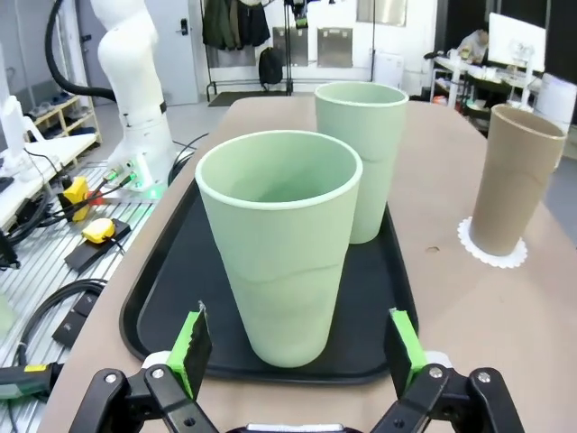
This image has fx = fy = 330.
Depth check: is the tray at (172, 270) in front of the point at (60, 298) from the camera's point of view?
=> Yes.
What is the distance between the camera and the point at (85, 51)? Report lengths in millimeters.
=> Approx. 3494 millimeters.
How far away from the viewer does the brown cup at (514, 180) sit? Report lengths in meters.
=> Approx. 0.263 meters.
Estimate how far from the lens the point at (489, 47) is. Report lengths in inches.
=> Approx. 78.6 inches.
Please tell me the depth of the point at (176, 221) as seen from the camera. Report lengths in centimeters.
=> Approx. 38.1 centimeters.
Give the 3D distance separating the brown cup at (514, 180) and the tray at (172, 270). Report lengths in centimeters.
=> Approx. 36.2 centimeters.
